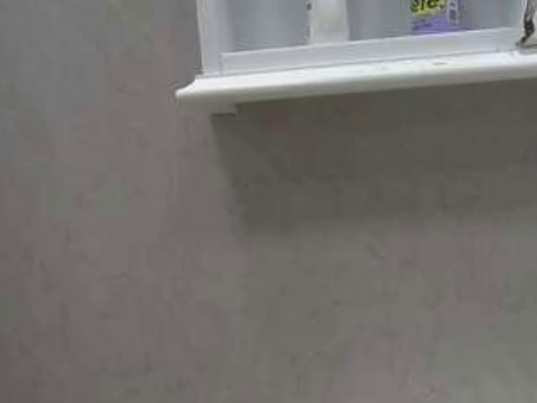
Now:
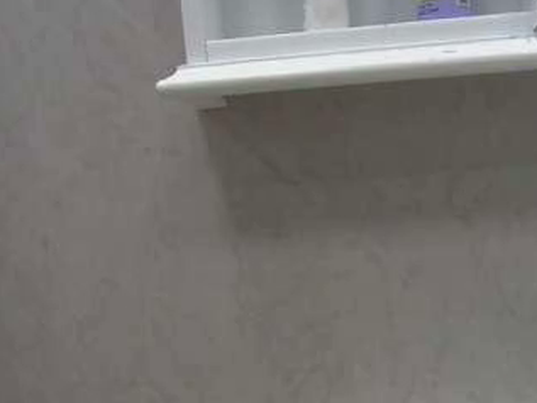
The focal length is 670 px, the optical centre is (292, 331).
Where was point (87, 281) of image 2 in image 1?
[106, 274]
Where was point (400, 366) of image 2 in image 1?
[397, 352]
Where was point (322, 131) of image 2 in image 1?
[324, 134]
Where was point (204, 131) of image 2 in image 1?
[216, 135]
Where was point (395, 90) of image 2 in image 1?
[391, 97]
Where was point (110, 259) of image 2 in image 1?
[128, 254]
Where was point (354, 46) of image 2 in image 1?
[355, 59]
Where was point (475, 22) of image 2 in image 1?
[463, 37]
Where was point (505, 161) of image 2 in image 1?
[492, 162]
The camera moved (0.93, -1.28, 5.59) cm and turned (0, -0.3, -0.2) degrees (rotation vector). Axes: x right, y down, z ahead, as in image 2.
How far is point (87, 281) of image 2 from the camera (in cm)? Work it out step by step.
Match in image 1: (106, 274)
Lens distortion: small
Without the rotation = (106, 274) rotated by (0, 0.3, 0.2) degrees = (110, 273)
Parallax in x = 110 - 87 = 23 px
Pixels from centre = 110 - 292 = -182 px
Depth = (focal length * move right - pixels from centre * move ahead) / parallax = (670 * 0.93 - (-182) * 5.59) / 23 = (623.1 - (-1017.38)) / 23 = 1640.48 / 23 = 71.3 cm
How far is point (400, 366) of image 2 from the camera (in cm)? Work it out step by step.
Match in image 1: (397, 352)
Lens distortion: small
Without the rotation = (397, 352) rotated by (0, 0.3, 0.2) degrees = (401, 352)
Parallax in y = 352 - 366 = -14 px
Pixels from centre = 352 - 331 = 21 px
Depth = (focal length * move down - pixels from centre * move ahead) / parallax = (670 * (-1.28) - 21 * 5.59) / (-14) = (-857.6 - 117.39) / (-14) = -974.99 / (-14) = 69.6 cm
